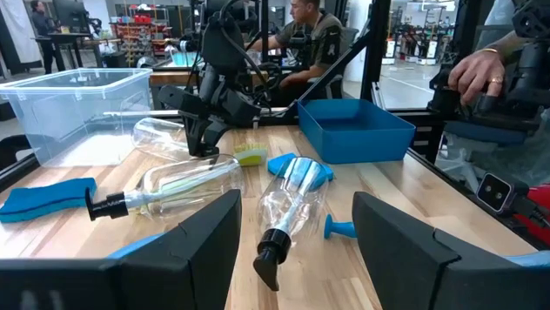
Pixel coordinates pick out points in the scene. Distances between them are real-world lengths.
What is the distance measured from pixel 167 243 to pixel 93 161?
0.53 metres

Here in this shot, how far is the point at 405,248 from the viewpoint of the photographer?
0.07 m

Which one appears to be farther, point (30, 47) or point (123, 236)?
point (30, 47)

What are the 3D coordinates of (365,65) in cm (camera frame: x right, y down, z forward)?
(23.7, -23.4, 73.9)

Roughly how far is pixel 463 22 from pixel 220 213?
2.865 ft

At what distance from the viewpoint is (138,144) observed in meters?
0.53

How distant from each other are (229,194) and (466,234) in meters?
0.38

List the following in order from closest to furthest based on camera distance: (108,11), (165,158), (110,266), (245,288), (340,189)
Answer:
1. (110,266)
2. (245,288)
3. (340,189)
4. (165,158)
5. (108,11)

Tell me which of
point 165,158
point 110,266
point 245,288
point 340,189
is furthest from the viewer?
point 165,158

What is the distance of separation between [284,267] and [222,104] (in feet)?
0.92

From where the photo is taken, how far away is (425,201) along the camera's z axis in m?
0.43

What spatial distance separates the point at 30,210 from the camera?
38.1cm

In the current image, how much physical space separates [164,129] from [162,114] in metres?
0.21

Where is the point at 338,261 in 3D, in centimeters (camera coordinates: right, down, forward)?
(7.2, 12.1, 31.9)

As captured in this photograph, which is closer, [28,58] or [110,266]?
[110,266]

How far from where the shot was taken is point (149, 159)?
56.1 cm

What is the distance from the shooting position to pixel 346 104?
2.516ft

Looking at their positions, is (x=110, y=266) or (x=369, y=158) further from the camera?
(x=369, y=158)

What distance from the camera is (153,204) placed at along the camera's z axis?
1.179 feet

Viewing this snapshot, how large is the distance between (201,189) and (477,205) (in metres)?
0.41

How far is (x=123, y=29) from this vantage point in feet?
12.04

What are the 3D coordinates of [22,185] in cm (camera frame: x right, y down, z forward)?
(-41.7, 5.1, 46.2)

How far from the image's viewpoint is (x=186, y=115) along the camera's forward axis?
0.44 m
